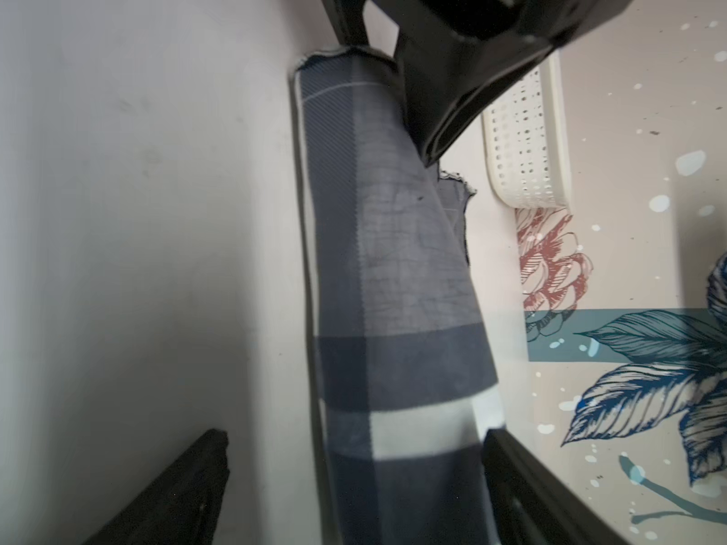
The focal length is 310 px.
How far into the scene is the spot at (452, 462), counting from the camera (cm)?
9.6 centimetres
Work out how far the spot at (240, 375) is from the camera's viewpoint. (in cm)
10.2 centimetres
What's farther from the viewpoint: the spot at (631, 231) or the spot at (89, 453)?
The spot at (631, 231)
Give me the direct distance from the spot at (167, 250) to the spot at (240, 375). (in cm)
4.4 centimetres
